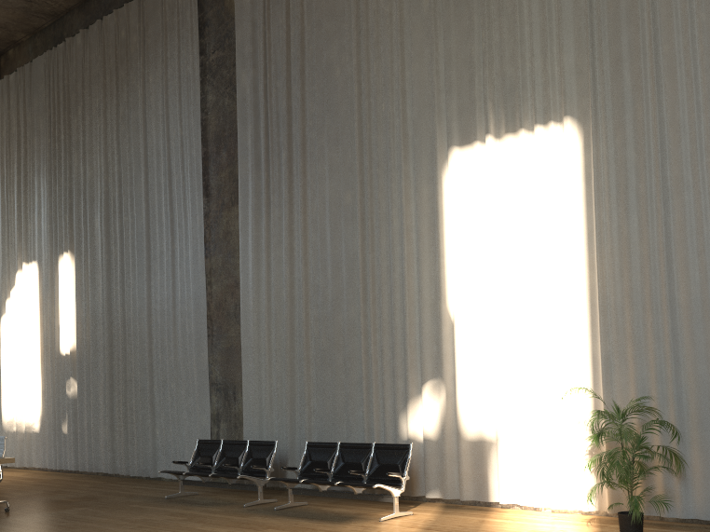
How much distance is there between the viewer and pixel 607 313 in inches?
342

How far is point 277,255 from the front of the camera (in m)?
12.4

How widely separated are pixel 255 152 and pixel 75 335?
614 centimetres

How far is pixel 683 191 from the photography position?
8233mm

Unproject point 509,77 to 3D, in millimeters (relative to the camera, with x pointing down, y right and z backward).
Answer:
(-2196, 1820, -9877)

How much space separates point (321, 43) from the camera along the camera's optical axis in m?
12.2

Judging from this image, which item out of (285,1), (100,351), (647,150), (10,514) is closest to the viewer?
(647,150)

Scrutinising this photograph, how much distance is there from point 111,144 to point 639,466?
11.6 m

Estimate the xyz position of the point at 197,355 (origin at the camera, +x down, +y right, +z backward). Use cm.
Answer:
(148, -259, -1361)

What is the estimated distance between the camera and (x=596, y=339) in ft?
28.7

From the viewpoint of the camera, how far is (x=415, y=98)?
1082 centimetres

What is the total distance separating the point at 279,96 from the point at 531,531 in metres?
7.66

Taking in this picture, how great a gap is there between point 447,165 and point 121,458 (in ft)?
28.1

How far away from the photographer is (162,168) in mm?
14682

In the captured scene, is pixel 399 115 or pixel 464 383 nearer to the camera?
pixel 464 383

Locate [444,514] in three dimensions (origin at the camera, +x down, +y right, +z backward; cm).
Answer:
(287, 104, -919)

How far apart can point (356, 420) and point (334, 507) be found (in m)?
1.34

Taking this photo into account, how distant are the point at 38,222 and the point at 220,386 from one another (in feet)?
22.2

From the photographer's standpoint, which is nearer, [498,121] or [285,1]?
[498,121]

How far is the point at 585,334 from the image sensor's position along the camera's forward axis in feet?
29.0

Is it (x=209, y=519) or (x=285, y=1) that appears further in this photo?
(x=285, y=1)

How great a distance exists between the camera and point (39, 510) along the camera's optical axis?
11.1m

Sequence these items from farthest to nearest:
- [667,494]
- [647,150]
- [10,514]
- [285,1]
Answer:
[285,1], [10,514], [647,150], [667,494]
